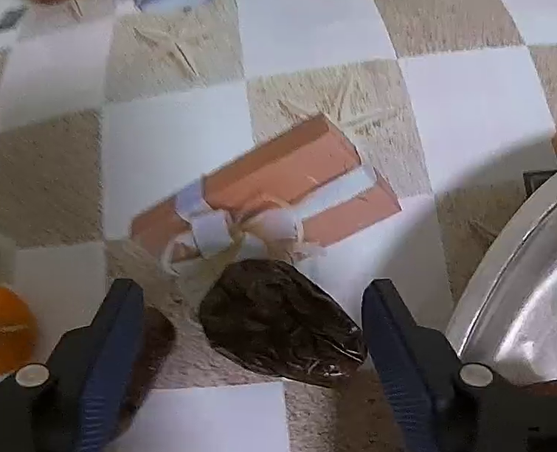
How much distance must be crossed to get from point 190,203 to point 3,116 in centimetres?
11.6

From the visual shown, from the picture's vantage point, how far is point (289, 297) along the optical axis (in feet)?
0.454

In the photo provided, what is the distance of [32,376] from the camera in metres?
0.075

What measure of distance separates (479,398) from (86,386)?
0.073 m

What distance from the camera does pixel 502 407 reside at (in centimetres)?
7.2

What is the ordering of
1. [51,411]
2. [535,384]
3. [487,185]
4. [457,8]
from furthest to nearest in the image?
[457,8]
[487,185]
[535,384]
[51,411]

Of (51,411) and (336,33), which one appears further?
(336,33)

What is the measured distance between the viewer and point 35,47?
0.207 metres

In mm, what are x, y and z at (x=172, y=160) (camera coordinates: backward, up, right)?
(-178, 26, -43)

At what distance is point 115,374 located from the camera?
9.3cm

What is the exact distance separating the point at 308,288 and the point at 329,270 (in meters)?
0.022

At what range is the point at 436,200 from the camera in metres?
0.165

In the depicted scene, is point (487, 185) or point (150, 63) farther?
point (150, 63)

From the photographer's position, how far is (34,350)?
0.161 metres

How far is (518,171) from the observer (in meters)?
0.164

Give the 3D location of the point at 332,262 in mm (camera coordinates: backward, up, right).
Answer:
(-164, -13, 20)

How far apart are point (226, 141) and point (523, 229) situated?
0.379 ft

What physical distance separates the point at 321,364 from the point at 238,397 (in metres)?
0.038

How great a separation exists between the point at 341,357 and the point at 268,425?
40 millimetres

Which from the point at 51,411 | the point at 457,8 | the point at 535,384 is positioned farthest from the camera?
the point at 457,8

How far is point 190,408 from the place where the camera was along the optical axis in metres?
0.155

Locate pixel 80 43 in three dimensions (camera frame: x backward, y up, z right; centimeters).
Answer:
(-20.3, 9.3, -10.2)
